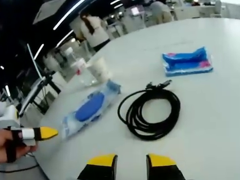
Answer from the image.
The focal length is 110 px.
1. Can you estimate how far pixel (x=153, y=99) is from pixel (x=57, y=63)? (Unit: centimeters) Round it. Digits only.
504
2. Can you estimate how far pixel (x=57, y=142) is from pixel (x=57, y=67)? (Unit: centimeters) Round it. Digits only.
486
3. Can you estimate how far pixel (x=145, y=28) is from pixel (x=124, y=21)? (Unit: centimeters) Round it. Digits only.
271
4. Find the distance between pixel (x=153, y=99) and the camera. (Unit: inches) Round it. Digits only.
9
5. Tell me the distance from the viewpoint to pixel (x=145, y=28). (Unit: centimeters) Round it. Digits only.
91
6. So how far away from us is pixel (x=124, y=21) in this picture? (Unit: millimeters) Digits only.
3078
